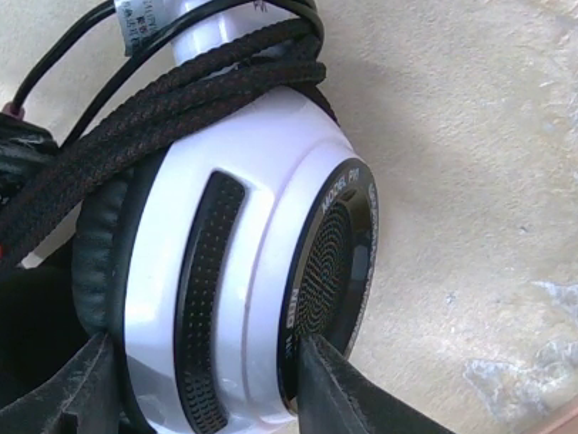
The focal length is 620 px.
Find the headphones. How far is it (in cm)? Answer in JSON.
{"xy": [211, 266], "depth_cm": 12.9}
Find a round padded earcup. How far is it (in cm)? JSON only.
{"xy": [14, 337], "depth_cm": 16.9}
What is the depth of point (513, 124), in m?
0.182
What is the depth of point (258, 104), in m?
0.138
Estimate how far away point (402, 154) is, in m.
0.195
